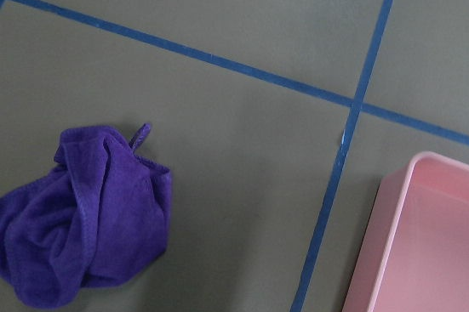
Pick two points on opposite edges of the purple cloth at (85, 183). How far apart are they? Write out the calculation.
Physical span ≈ 15.1 cm
Edges: (85, 127), (85, 286)
Span in pixels = 286 − 127 = 159 px
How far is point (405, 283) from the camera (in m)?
0.372
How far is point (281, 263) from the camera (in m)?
0.381
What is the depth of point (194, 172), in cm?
39.6
